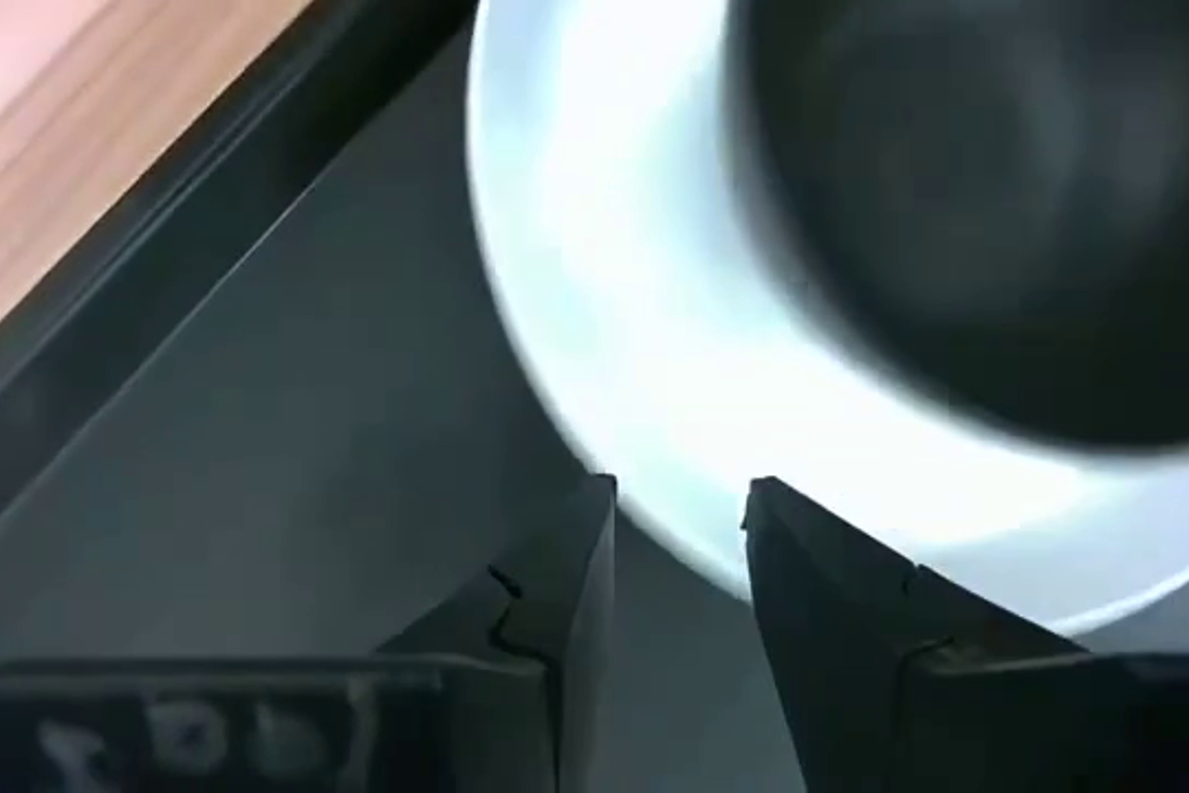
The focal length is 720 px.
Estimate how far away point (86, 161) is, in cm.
19.4
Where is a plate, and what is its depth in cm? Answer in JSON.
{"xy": [707, 388], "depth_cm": 20.4}
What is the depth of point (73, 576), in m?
0.20
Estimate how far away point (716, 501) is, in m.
0.19
